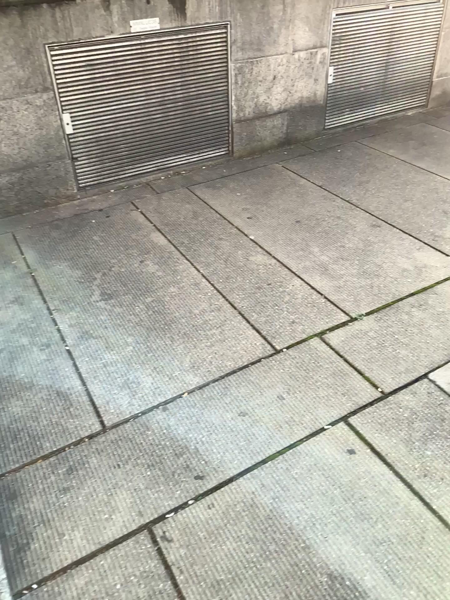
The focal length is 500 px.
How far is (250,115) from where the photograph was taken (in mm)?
3684

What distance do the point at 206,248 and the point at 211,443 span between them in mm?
1267

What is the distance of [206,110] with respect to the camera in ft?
11.5

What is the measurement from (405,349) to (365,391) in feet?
0.99

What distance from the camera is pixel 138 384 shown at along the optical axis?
1.92 m

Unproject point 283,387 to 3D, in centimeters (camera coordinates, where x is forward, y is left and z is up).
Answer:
(189, -23, -35)

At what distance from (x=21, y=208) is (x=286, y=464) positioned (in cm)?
239

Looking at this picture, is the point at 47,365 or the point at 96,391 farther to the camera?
the point at 47,365

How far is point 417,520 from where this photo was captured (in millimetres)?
1460

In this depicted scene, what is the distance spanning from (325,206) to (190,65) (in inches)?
51.1

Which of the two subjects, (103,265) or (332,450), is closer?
(332,450)

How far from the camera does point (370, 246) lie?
268 centimetres

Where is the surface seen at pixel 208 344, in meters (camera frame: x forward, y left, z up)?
(2.10, 0.07, -0.22)

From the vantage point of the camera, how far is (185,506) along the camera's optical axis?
5.00ft

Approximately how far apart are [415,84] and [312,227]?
2.50 m

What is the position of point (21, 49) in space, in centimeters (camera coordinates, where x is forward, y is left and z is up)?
(272, 111, 134)

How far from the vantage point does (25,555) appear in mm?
1420

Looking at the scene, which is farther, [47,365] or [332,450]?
[47,365]

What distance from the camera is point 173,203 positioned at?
10.4ft

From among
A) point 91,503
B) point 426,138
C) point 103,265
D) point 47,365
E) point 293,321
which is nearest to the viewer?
point 91,503

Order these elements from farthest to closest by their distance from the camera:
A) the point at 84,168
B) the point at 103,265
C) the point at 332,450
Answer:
the point at 84,168 → the point at 103,265 → the point at 332,450

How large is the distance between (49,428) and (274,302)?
3.63 feet

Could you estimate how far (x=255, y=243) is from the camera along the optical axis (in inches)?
108
